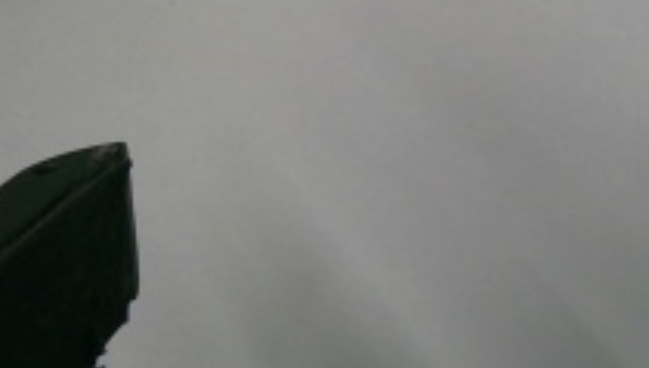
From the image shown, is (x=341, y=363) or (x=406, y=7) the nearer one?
(x=341, y=363)

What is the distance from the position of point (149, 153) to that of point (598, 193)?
0.108 meters

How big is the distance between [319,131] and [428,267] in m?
0.044

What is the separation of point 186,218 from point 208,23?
2.43 inches

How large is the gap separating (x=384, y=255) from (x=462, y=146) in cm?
3.2

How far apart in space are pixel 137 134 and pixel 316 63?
0.049 meters

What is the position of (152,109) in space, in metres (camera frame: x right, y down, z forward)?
(-0.044, -0.020, 0.179)

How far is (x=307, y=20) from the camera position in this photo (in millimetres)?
186

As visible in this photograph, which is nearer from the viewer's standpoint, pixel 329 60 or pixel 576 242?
pixel 576 242

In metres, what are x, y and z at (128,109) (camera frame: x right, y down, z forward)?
(-0.051, -0.020, 0.180)

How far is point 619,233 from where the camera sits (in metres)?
0.139

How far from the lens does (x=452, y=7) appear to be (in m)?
0.179

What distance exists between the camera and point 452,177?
15.3cm

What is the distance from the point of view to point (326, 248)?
0.150 m

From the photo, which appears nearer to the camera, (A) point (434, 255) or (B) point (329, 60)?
(A) point (434, 255)

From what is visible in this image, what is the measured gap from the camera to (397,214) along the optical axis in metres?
0.151

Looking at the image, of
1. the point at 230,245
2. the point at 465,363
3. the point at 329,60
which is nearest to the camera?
the point at 465,363

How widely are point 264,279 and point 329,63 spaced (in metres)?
0.061

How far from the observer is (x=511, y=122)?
0.158 m

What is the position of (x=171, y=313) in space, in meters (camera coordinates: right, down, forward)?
(-0.032, 0.027, 0.150)

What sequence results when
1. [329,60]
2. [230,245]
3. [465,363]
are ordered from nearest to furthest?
[465,363] → [230,245] → [329,60]

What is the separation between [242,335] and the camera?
0.144m

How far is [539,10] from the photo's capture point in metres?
0.173
